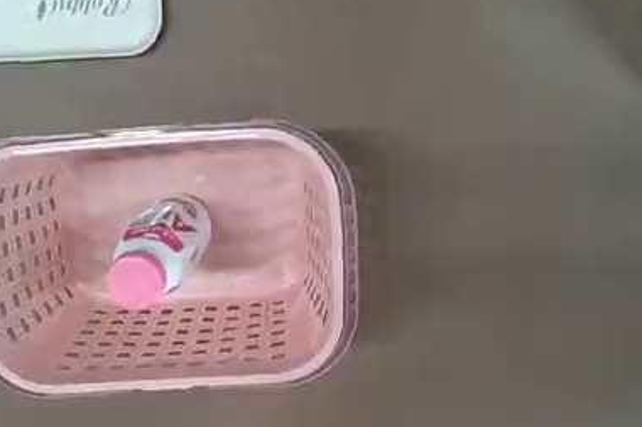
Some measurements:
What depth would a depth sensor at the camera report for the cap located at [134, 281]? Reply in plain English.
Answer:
The range from the camera to the cap located at [134, 281] is 44.8 cm.
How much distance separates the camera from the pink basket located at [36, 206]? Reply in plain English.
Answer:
The camera sees the pink basket located at [36, 206] at a depth of 58.4 cm.
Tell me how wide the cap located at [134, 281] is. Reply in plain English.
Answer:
The cap located at [134, 281] is approximately 4.0 cm in width.
